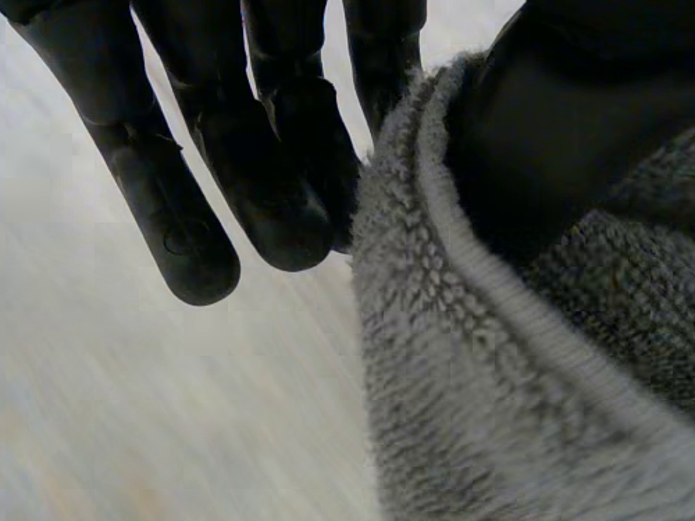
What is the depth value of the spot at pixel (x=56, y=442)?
approximately 49.4 cm
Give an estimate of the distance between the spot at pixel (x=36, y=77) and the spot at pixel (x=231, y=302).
approximately 34.0 cm
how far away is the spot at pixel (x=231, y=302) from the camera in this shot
approximately 58.7 cm
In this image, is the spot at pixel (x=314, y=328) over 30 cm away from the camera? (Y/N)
Y
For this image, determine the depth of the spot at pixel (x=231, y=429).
approximately 53.3 cm
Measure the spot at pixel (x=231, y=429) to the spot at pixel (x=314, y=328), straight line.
approximately 13.8 cm
